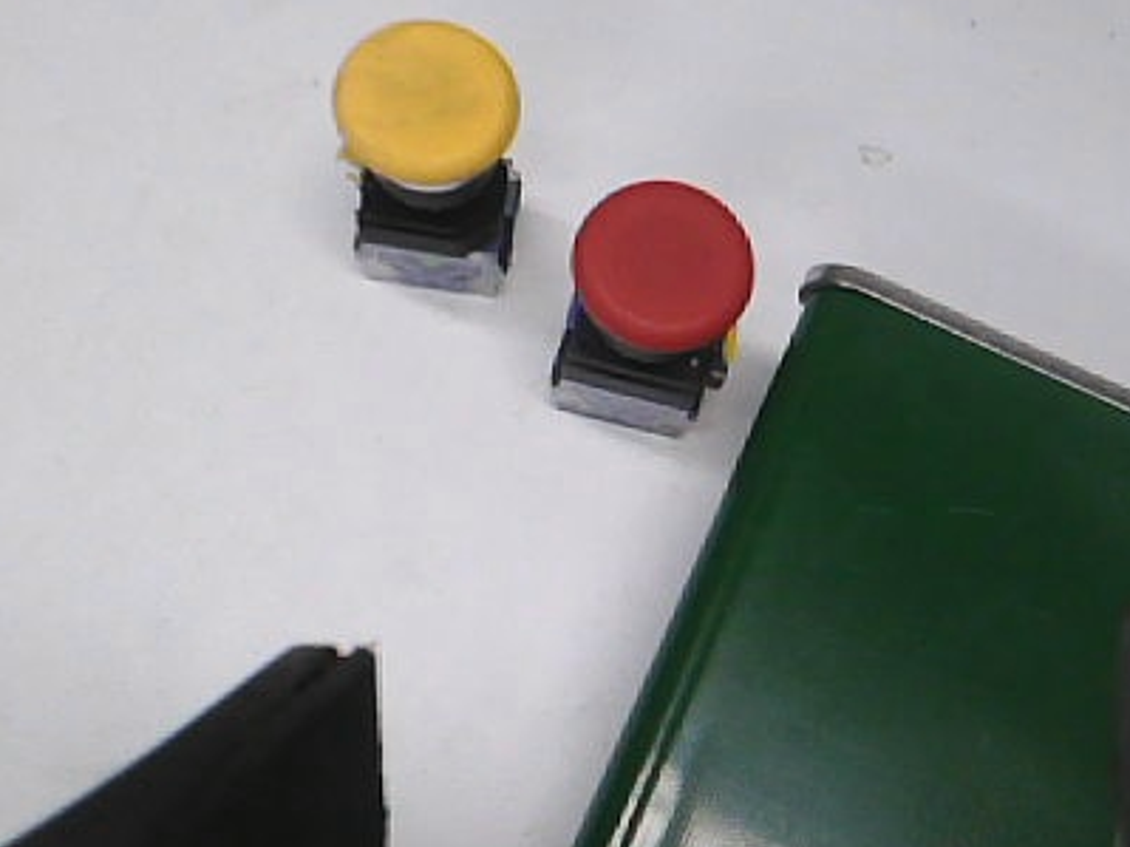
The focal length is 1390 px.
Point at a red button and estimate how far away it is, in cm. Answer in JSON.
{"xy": [661, 250], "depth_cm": 28.7}
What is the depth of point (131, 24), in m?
0.364
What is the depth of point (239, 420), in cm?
33.6
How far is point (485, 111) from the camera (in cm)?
29.0
